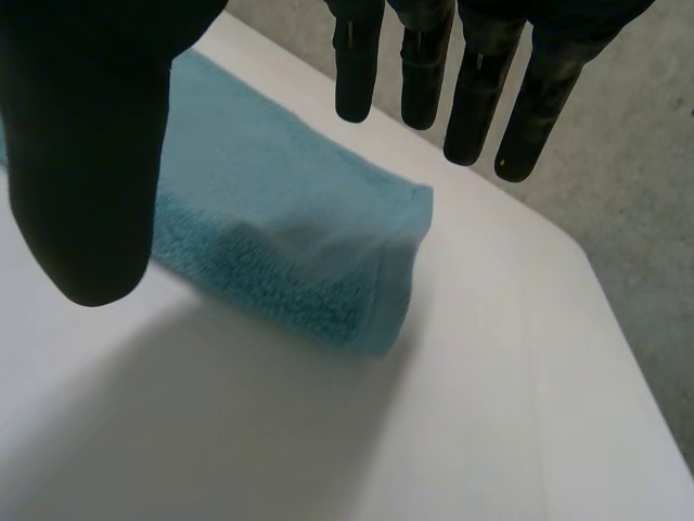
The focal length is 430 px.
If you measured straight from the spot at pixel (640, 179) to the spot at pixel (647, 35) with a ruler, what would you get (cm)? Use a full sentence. The straight-line distance between the spot at pixel (640, 179) and the spot at pixel (647, 35) is 18.0 centimetres.
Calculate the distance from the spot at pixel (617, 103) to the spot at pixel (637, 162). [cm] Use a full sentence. The distance from the spot at pixel (617, 103) to the spot at pixel (637, 162) is 8.4 centimetres.
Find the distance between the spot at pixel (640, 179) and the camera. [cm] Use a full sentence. The camera sees the spot at pixel (640, 179) at a depth of 57.9 centimetres.
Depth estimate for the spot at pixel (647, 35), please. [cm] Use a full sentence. The depth of the spot at pixel (647, 35) is 51.7 centimetres.
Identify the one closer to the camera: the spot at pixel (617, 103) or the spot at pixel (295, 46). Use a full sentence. Between the spot at pixel (617, 103) and the spot at pixel (295, 46), the one more in the foreground is the spot at pixel (617, 103).
